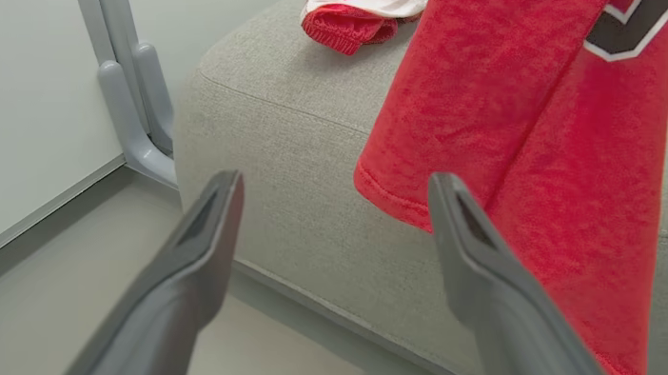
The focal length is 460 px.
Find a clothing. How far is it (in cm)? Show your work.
Pixel: (526, 103)
Edge pixels: (390, 88), (666, 118)
Size in pixels = √((666 − 390)² + (118 − 88)²) = 278 px
Actual size ≈ 12.9 cm
Distance from the camera = focal length × actual size ÷ size in pixels = 460 × 12.9 ÷ 278 = 21.3 cm
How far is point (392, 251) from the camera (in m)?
0.403
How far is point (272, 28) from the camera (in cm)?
51.0
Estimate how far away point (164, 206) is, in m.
0.773
